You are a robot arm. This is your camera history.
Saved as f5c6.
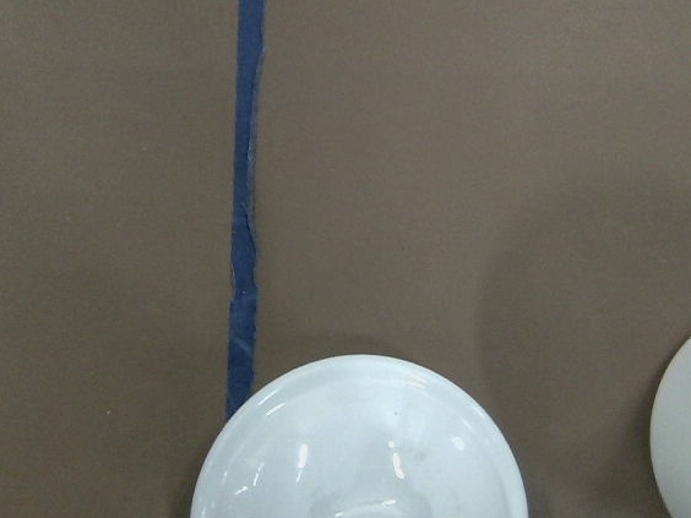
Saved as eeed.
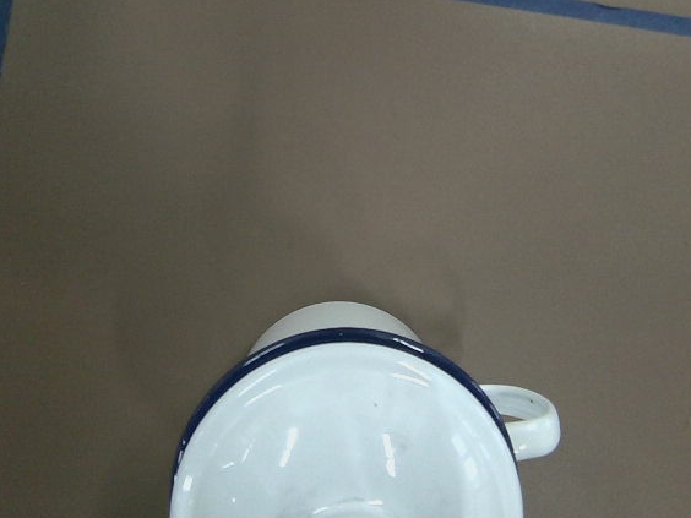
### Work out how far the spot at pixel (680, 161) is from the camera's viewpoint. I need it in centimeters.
29.3 cm

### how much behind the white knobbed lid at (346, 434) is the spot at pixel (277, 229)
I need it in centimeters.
12.4 cm

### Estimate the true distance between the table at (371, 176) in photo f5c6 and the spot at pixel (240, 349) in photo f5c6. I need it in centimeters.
7.9 cm

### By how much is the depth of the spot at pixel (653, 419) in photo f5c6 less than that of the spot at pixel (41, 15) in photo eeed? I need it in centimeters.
7.2 cm

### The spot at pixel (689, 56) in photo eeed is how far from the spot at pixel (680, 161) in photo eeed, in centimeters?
5.4 cm

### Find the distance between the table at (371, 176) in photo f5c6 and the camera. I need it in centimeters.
20.9 cm

